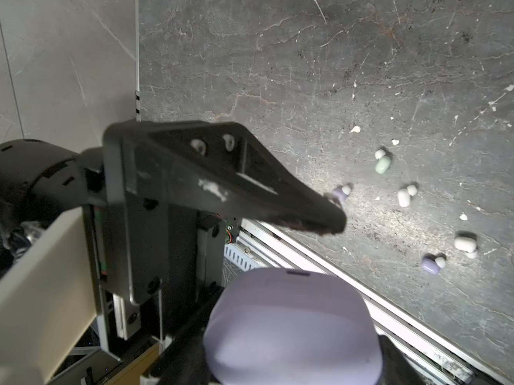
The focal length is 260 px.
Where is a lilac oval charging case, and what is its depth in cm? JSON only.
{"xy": [290, 341], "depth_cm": 7.7}
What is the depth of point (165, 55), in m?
0.491
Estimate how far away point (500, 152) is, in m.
0.267
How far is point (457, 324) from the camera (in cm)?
33.4
